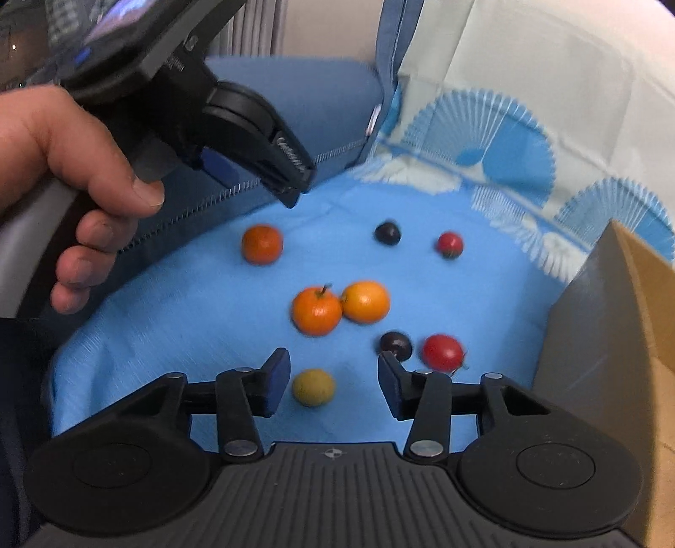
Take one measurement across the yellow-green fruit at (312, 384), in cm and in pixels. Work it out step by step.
True span ≈ 2.6 cm
Edges: (312, 368), (314, 407)
Span in the image = √((314 − 312)² + (407 − 368)²) = 39 px
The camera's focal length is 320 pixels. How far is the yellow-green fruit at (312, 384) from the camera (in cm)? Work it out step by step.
Depth = focal length × true span ÷ span in the image = 320 × 2.6 ÷ 39 = 21.3 cm
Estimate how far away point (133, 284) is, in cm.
23.8
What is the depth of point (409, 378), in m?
0.102
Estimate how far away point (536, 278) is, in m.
0.347
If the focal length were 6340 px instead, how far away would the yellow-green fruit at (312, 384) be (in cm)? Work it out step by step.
Depth = focal length × true span ÷ span in the image = 6340 × 2.6 ÷ 39 = 422.7 cm
